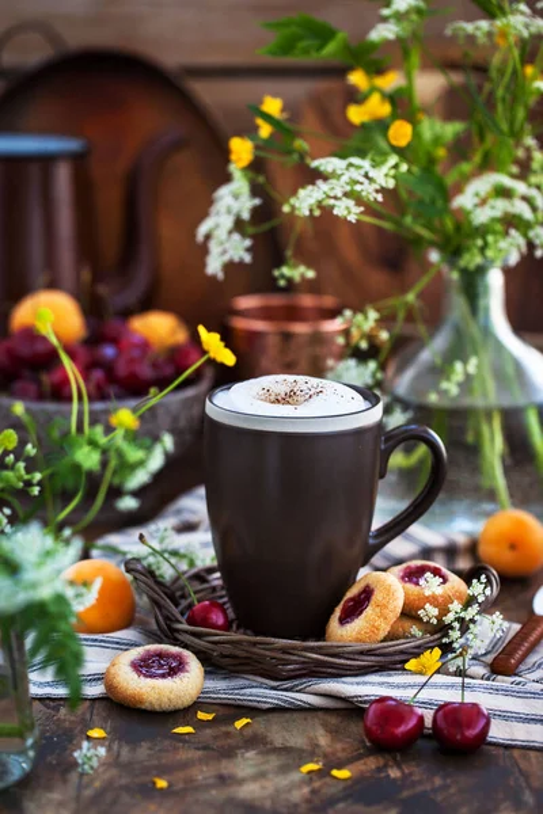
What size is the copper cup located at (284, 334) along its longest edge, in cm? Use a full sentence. A ruler laid along the copper cup located at (284, 334) would read about 8.3 cm.
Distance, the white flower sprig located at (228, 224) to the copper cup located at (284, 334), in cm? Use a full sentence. The estimated distance from the copper cup located at (284, 334) to the white flower sprig located at (228, 224) is 25.6 cm.
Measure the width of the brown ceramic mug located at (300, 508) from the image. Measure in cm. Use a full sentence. The span of the brown ceramic mug located at (300, 508) from edge to edge is 12.8 cm.
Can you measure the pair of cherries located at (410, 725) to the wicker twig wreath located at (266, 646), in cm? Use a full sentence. The pair of cherries located at (410, 725) and the wicker twig wreath located at (266, 646) sit about 8.8 cm from each other.
